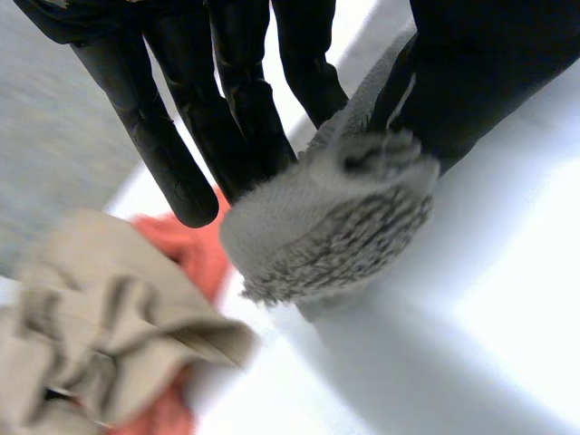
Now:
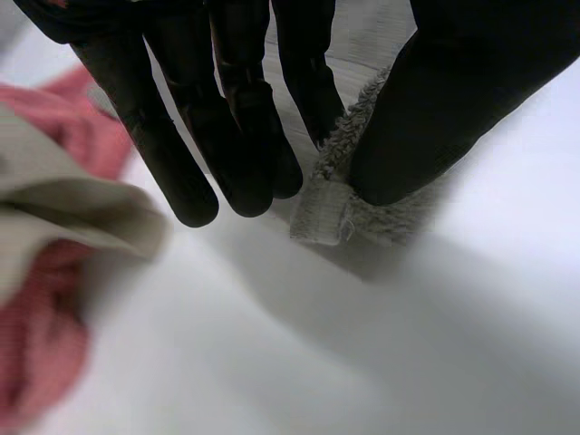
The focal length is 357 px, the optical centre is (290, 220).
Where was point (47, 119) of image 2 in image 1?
[173, 242]
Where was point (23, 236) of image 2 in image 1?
[167, 354]
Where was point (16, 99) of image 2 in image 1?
[155, 228]
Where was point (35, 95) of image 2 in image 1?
[166, 223]
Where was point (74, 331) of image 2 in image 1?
[184, 415]
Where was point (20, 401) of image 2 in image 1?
out of view
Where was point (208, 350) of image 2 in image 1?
out of view
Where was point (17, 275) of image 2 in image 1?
[161, 380]
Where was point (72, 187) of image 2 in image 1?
[197, 318]
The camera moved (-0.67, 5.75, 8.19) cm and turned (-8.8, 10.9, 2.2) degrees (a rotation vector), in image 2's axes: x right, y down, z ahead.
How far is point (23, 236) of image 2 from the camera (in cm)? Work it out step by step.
Match in image 1: (167, 354)
Lens distortion: small
Without the rotation = (167, 354) rotated by (8.8, -10.9, -2.2) degrees = (97, 309)
Shift in x = 97 - 23 = 74 px
Pixels from centre = 97 - 290 = -193 px
Depth = (focal length * move right - pixels from centre * move ahead) / shift = (357 * (-0.67) - (-193) * 8.19) / 74 = (-239.19 - (-1580.67)) / 74 = 1341.48 / 74 = 18.1 cm
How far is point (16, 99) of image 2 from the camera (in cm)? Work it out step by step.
Match in image 1: (155, 228)
Lens distortion: small
Without the rotation = (155, 228) rotated by (8.8, -10.9, -2.2) degrees = (68, 178)
Shift in y = 178 - 99 = 79 px
Pixels from centre = 178 - 220 = -42 px
Depth = (focal length * move down - pixels from centre * move ahead) / shift = (357 * 5.75 - (-42) * 8.19) / 79 = (2052.75 - (-343.98)) / 79 = 2396.73 / 79 = 30.3 cm
